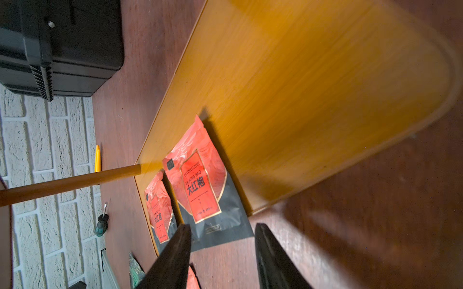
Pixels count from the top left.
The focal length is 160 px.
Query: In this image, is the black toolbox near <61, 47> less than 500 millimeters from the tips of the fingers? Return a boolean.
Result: true
